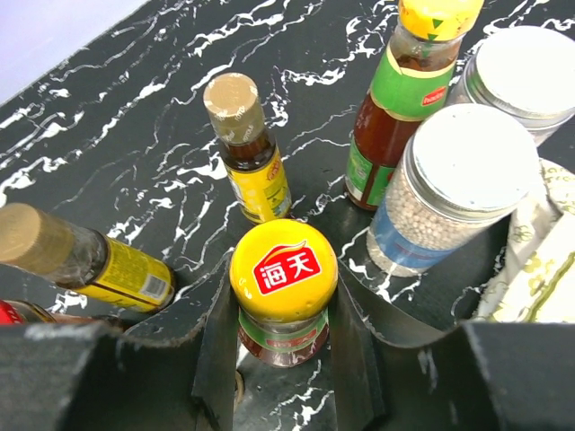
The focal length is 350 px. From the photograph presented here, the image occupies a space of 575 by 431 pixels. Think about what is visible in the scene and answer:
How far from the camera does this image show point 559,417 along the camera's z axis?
2.8 centimetres

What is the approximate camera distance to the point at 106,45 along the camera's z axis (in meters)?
0.403

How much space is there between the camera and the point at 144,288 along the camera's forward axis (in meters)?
0.248

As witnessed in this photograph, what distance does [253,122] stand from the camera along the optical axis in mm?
184

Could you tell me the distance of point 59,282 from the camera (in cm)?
18.8

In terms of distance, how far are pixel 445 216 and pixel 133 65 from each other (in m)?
0.377

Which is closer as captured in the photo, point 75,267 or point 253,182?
point 75,267

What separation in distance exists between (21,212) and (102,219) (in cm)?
17.1

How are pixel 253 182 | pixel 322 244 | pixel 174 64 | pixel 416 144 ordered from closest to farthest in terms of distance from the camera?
pixel 322 244 < pixel 416 144 < pixel 253 182 < pixel 174 64

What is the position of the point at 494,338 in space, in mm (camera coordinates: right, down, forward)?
(19, 11, 33)

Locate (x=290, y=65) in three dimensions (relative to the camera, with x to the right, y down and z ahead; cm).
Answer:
(0.0, -16.5, 37.5)

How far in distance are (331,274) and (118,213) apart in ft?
0.928

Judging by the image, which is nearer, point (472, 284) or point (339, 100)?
point (472, 284)

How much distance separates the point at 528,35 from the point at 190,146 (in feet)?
0.917

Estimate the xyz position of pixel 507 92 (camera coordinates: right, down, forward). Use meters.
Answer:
(0.106, -0.062, 0.170)

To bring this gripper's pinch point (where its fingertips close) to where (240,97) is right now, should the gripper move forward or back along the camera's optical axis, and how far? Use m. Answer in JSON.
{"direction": "forward", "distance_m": 0.027}

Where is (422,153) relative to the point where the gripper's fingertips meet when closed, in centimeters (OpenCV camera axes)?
(6.2, -5.0, 1.3)

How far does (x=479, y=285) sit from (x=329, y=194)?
0.477ft

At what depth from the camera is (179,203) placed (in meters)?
0.326

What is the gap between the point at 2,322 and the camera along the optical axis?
0.525 feet

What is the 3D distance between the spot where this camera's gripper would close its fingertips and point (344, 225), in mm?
167

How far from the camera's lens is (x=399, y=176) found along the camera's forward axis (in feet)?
0.601

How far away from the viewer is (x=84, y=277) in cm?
19.5

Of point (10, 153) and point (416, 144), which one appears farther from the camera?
point (10, 153)

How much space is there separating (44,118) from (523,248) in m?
0.469

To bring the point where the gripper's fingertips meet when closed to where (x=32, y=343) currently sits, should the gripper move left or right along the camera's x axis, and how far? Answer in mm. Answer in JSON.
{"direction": "left", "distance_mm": 23}

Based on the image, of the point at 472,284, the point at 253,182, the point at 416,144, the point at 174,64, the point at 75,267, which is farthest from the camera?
the point at 174,64
